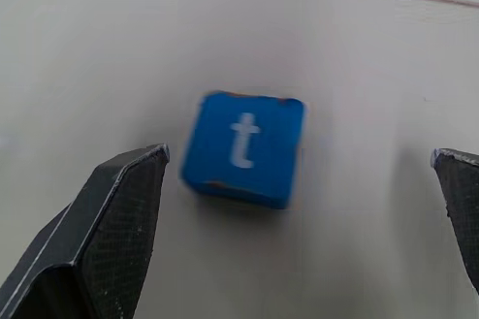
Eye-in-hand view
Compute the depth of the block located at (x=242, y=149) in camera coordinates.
Approximately 10.1 cm.
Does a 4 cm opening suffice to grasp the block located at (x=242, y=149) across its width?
Yes
